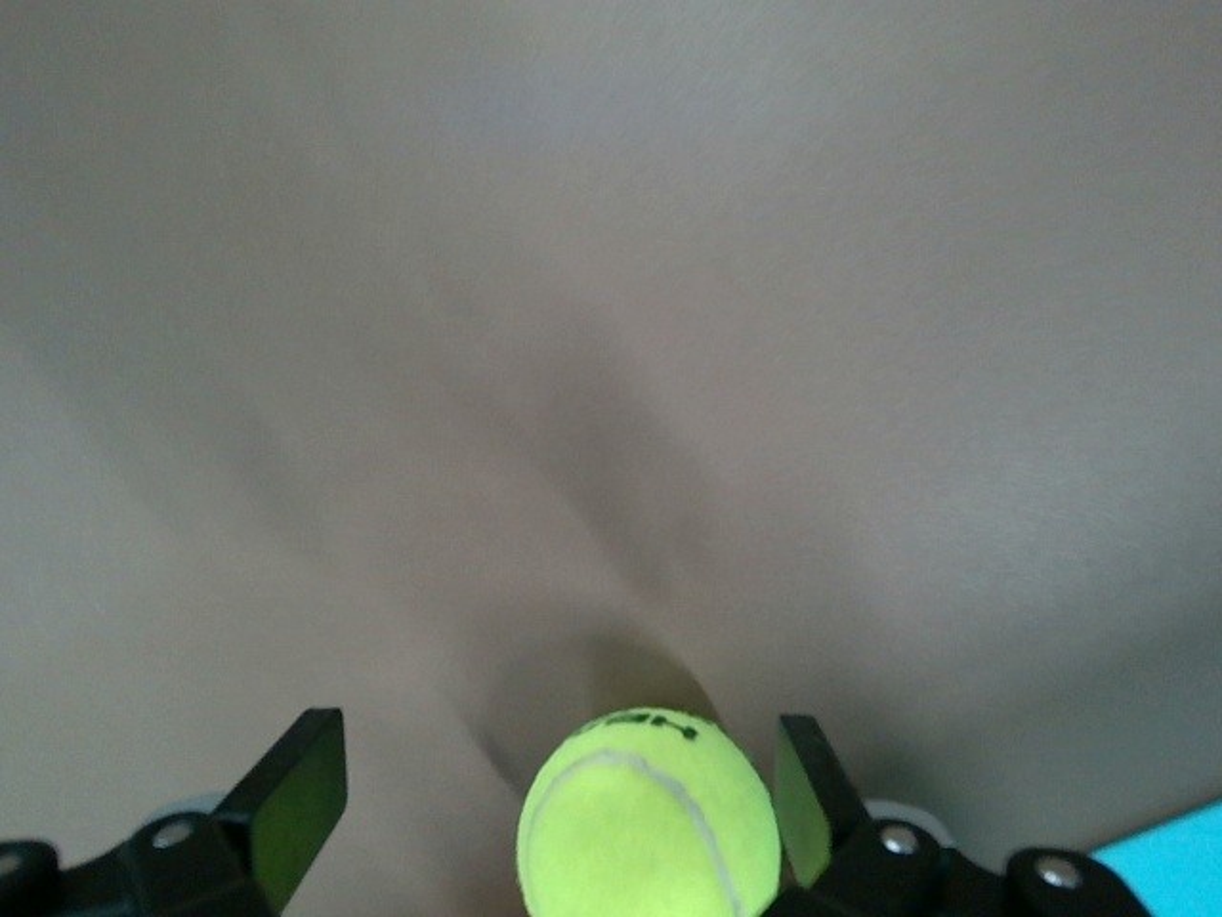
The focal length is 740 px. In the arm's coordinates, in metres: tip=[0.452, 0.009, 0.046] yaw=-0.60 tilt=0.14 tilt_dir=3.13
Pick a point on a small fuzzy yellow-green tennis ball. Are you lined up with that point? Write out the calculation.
Small fuzzy yellow-green tennis ball: pixel (646, 812)
Spot straight below the gripper: (596, 637)
Error right in the picture ~ 0.018 m
Error up in the picture ~ -0.021 m
Picture right, in the arm's axes = (cos(yaw), sin(yaw)) = (cos(-0.60), sin(-0.60)) = (0.825, -0.565)
Picture up, in the arm's axes = (-sin(yaw), cos(yaw)) = (0.565, 0.825)
Move = error right * picture right + error up * picture up = 0.018 * (0.825, -0.565) + (-0.021) * (0.565, 0.825) = (0.003, -0.027) m
Target = tip + move = (0.452, 0.009) + (0.003, -0.027) = (0.455, -0.018) m
Length of the move = sqrt(0.003**2 + (-0.027)**2) = 0.027 m
Lined up (within 0.02 m)? 0.027 >= 0.02, so no
